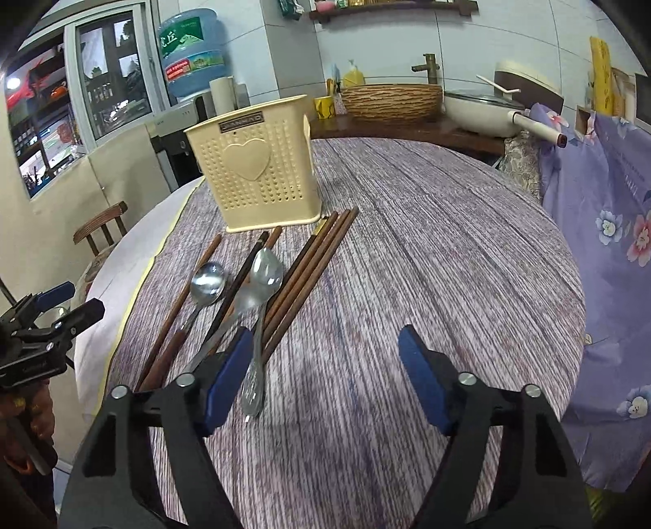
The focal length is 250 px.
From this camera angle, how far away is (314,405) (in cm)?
14.4

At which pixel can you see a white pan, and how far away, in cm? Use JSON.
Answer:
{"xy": [480, 109], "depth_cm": 49.4}

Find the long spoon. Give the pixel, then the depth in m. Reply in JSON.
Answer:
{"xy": [267, 270], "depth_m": 0.224}

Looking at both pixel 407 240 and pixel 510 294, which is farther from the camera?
pixel 407 240

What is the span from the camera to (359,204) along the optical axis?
325 mm

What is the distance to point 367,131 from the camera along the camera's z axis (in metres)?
0.70

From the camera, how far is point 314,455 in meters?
0.12

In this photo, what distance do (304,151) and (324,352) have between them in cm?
20.4

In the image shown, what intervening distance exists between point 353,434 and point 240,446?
74mm

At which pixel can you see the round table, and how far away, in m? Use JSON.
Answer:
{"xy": [407, 243], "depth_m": 0.252}

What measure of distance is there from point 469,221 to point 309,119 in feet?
3.21

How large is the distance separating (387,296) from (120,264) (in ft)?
1.39

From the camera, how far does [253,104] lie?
0.86 meters

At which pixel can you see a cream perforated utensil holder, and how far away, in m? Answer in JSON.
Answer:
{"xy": [254, 170], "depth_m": 0.264}

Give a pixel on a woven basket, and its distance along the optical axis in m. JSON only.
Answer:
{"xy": [391, 101], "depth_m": 0.639}

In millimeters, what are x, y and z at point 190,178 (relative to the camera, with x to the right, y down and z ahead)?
(-593, -378, 942)

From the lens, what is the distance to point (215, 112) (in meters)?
0.71

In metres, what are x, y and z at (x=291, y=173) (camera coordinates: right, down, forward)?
(-0.038, -0.102, 0.268)

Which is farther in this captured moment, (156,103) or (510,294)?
(156,103)

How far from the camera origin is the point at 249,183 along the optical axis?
0.28m

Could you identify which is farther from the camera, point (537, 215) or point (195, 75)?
point (195, 75)

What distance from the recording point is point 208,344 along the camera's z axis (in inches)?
7.32
